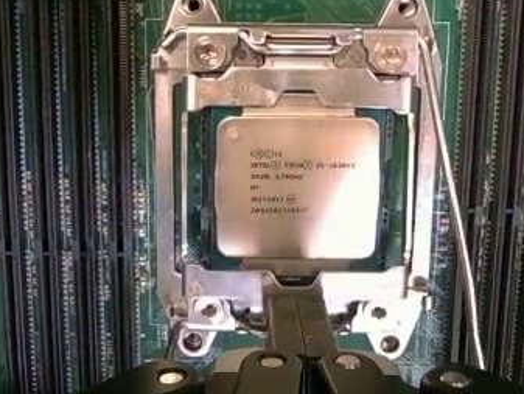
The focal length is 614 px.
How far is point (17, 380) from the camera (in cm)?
17.5
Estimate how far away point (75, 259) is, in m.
0.165
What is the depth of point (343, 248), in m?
0.162
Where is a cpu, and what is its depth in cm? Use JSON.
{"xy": [297, 189], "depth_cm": 15.8}
